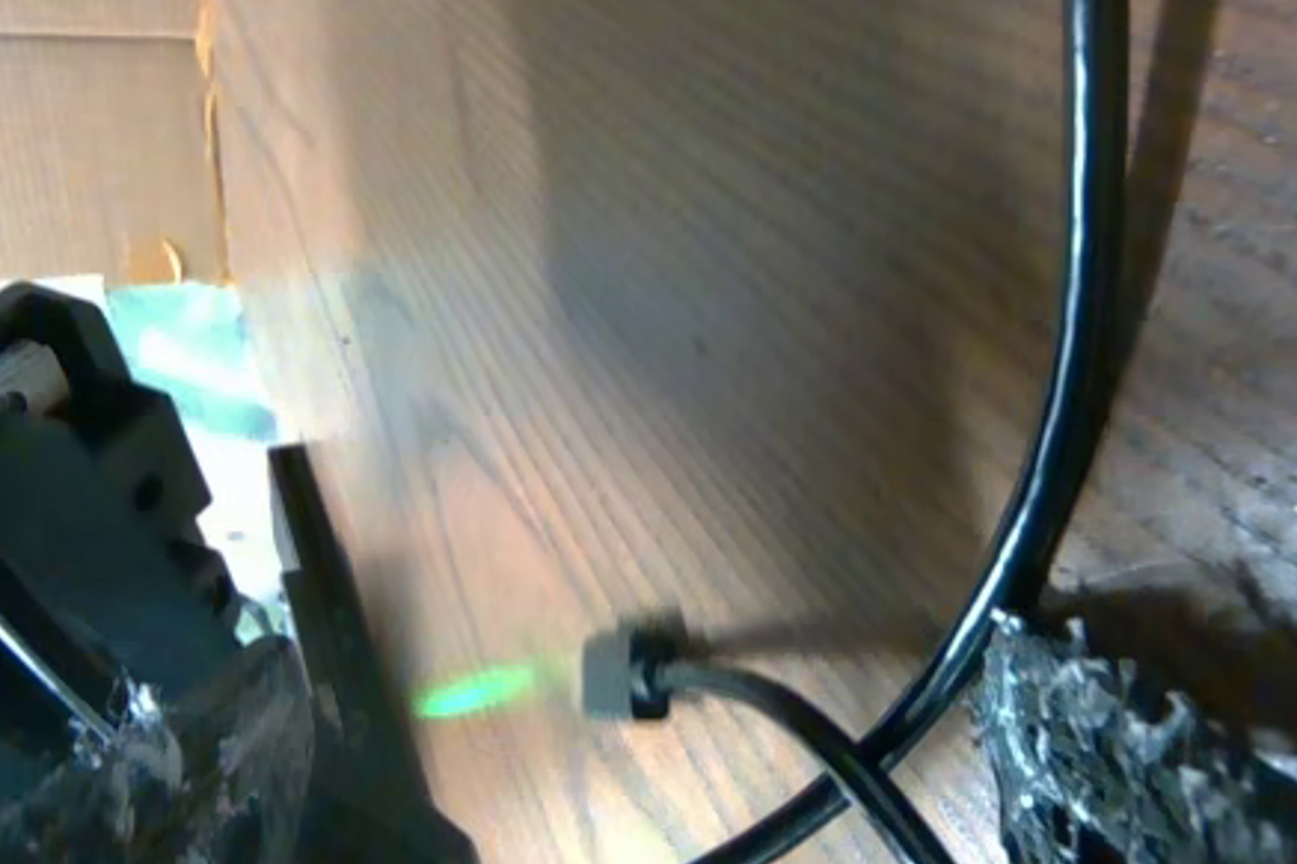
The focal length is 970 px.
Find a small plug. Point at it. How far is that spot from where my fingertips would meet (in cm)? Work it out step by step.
Where the fingertips would meet: pixel (627, 730), depth ≈ 9.5 cm
Small plug: pixel (621, 657), depth ≈ 16.9 cm
Forward = object depth − fingertip depth = 16.9 − 9.5 = 7.4 cm
Right of the fingertips ≈ -0.1 cm
Down from the fingertips ≈ 1.5 cm
Total distance = √(forward² + right² + down²) = √(7.4² + (-0.1)² + 1.5²) = 7.6 cm
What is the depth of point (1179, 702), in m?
0.073
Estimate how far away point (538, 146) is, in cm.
18.5
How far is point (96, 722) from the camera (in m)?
0.107
